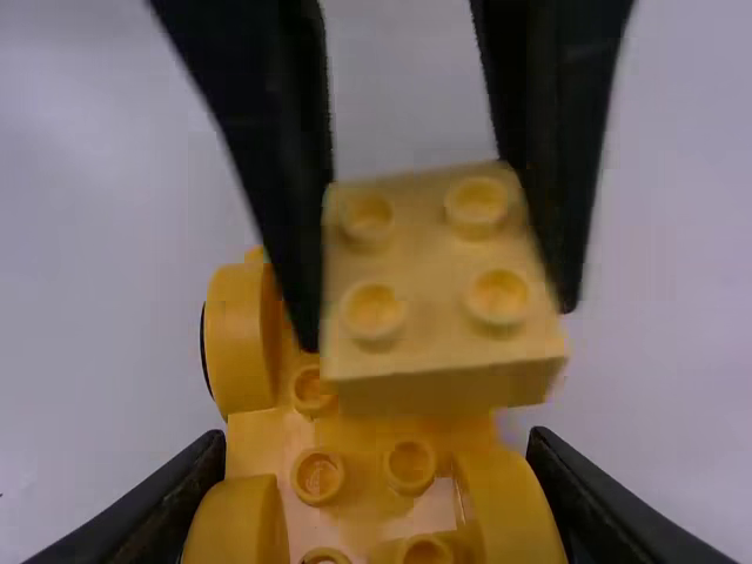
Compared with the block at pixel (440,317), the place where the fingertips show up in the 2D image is lower.
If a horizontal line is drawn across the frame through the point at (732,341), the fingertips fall below it.
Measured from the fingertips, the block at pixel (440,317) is 4.2 cm away.
